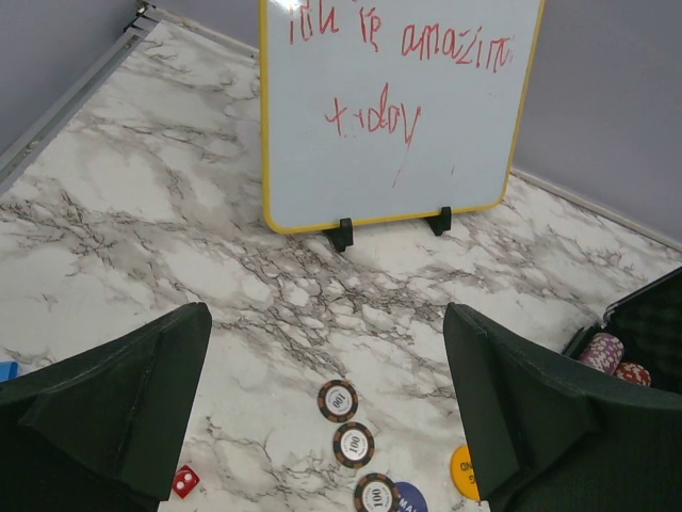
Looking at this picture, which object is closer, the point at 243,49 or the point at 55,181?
the point at 55,181

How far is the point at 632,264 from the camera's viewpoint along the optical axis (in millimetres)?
686

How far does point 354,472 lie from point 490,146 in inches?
16.43

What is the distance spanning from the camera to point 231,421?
357mm

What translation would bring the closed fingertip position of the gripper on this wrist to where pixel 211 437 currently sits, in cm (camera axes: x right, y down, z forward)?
(-10.4, 12.8, 19.6)

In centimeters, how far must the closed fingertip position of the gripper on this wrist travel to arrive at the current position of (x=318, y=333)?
28.3

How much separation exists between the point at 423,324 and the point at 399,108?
0.795 ft

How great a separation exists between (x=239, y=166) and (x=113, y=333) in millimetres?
235

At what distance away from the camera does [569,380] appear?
0.08 meters

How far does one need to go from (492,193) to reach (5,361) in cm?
55.8

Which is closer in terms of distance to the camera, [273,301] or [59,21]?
[273,301]

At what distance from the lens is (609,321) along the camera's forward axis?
1.736 feet

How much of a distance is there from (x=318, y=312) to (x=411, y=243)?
0.17m

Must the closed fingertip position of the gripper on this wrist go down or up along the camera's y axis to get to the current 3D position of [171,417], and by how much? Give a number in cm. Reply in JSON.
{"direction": "down", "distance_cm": 2.4}

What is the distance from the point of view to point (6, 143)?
0.44 meters

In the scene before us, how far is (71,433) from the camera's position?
7.3 centimetres

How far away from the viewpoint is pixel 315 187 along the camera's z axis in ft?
1.45

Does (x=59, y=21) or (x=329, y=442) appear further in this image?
(x=59, y=21)

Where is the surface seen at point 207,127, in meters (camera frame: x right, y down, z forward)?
(-0.169, -0.164, 0.511)

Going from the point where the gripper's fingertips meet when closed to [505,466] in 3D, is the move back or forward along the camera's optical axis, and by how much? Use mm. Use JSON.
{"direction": "back", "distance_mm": 55}

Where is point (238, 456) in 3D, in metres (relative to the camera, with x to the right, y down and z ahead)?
(-0.088, 0.162, 0.345)

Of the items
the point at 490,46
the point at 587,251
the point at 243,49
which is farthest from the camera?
the point at 587,251

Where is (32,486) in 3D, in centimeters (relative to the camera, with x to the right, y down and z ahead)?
(-5.0, 3.6, 6.6)

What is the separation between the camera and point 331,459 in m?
0.37

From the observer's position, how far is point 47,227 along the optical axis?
15.08 inches

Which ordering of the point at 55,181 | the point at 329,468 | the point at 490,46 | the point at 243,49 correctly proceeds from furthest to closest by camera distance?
the point at 243,49, the point at 490,46, the point at 55,181, the point at 329,468

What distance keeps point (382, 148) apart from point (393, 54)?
95 millimetres
